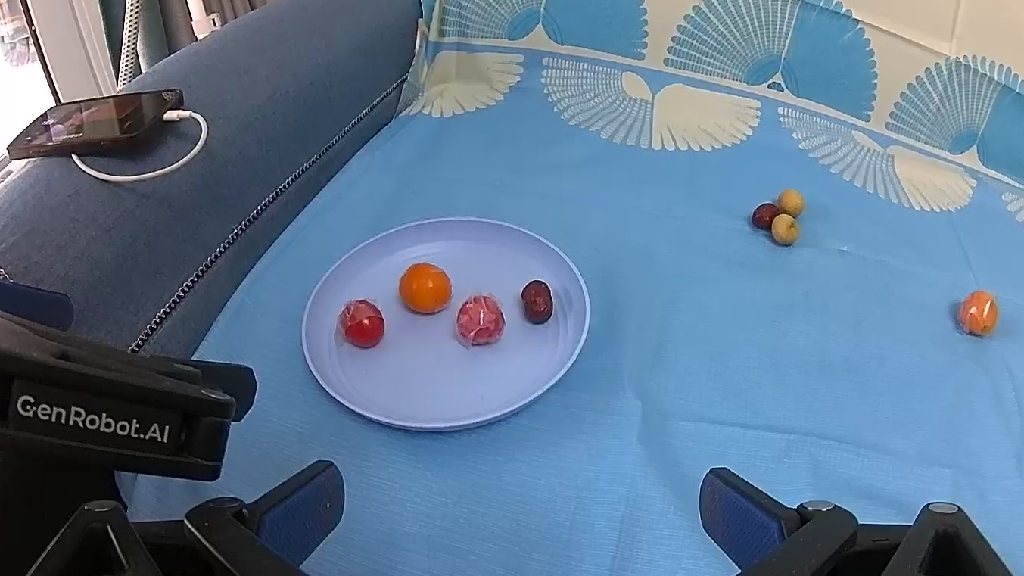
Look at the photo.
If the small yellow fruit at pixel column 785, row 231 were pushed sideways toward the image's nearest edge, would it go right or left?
right
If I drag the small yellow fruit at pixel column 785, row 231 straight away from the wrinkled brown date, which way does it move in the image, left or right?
right
